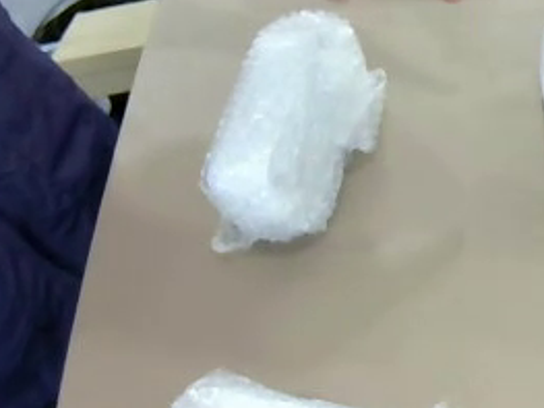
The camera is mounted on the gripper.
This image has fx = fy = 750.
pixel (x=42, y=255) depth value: 68.2 cm
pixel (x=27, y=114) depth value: 65.8 cm
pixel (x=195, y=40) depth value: 65.5 cm
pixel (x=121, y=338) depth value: 51.8 cm
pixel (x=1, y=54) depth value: 63.2 cm
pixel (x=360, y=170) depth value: 53.4 cm
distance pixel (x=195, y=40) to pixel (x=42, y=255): 24.2 cm
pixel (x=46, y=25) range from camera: 212.0 cm
